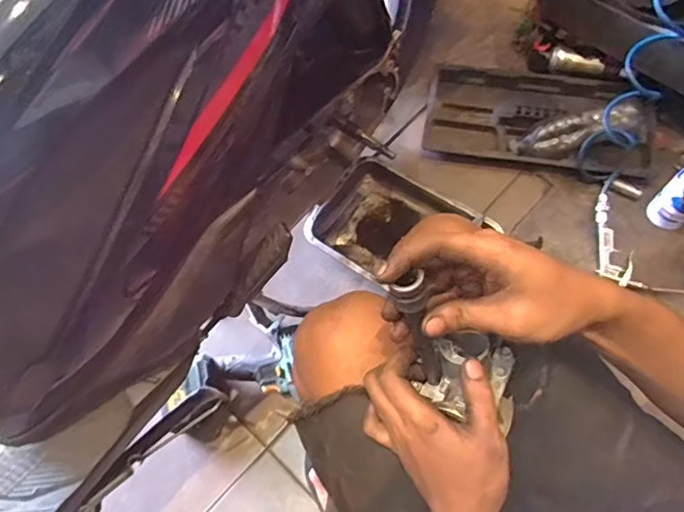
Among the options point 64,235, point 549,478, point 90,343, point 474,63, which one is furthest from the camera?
point 474,63

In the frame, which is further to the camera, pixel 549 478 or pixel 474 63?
pixel 474 63

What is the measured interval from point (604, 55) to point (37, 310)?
3.570ft

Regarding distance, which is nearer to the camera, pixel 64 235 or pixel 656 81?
pixel 64 235

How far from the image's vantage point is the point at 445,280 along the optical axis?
379 millimetres

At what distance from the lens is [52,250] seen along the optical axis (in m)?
0.36

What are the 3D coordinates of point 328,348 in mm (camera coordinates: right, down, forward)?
(-12, 83, 464)

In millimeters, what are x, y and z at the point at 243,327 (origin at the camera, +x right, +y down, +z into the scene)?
(-174, 126, 924)

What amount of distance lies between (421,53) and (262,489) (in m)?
0.95

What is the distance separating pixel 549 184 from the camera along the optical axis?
40.82 inches

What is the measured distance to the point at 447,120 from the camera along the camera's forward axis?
3.544 feet

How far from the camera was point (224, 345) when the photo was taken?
2.934ft

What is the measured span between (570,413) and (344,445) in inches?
8.29

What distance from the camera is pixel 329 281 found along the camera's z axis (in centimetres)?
96.0

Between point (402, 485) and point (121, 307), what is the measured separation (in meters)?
0.44

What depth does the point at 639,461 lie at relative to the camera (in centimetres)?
46.1

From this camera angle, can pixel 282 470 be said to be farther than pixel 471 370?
Yes

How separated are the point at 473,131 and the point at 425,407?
2.628 ft

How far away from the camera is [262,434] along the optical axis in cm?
88.0

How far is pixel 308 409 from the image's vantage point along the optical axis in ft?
1.54

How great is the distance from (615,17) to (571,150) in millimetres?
251

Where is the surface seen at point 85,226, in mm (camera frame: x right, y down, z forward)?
(-176, -20, 361)

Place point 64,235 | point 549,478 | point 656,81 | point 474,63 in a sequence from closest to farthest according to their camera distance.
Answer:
1. point 64,235
2. point 549,478
3. point 656,81
4. point 474,63
